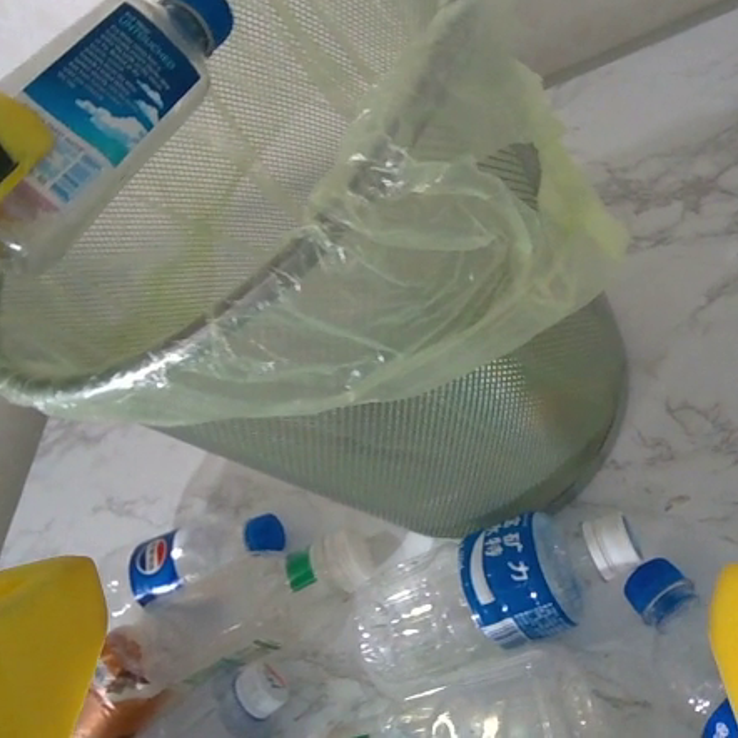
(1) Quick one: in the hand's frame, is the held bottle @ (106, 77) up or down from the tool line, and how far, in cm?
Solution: up: 6.0cm
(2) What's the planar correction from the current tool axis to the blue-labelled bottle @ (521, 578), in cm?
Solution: right: 5.7cm / down: 17.5cm
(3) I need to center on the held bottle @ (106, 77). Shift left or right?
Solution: left
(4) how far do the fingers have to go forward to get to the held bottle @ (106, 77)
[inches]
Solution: 7.9in
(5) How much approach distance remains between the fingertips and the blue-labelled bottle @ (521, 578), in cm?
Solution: 18.3cm
